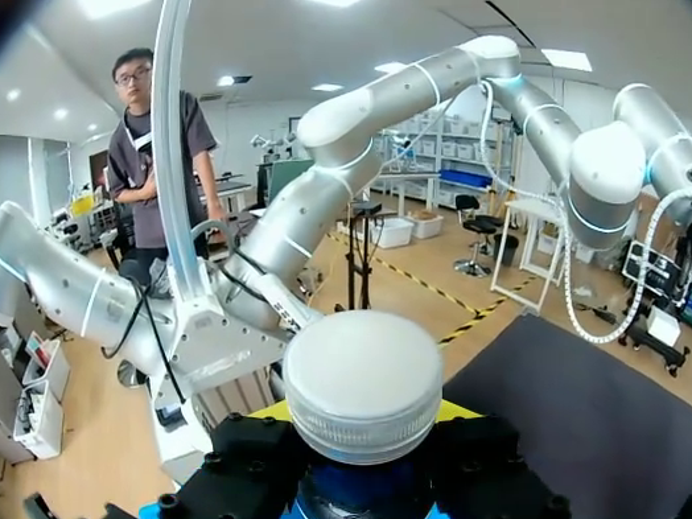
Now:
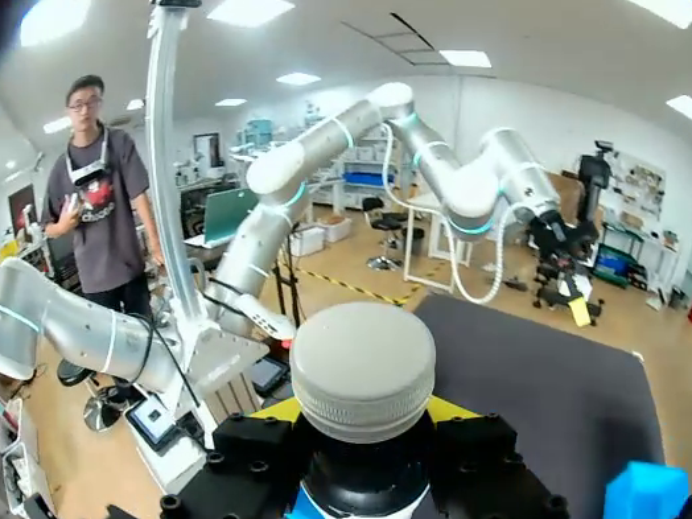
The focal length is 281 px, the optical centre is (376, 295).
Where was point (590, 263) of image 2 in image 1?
[680, 303]
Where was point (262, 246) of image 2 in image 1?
[304, 215]
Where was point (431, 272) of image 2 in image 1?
[518, 286]
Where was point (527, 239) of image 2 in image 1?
[622, 265]
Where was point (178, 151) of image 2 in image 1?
[272, 130]
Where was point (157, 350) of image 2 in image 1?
[142, 325]
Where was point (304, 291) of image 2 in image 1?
[378, 284]
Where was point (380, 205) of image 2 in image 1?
[476, 206]
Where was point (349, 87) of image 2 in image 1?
hidden
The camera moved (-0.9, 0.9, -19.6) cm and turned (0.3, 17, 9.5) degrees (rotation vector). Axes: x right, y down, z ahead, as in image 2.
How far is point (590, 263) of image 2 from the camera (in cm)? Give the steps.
Match in image 1: (680, 303)
Lens distortion: too large to triangulate
Depth ≈ 297.5 cm
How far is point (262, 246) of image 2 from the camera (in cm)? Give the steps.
Match in image 1: (304, 215)
Lens distortion: too large to triangulate
Depth ≈ 58.6 cm
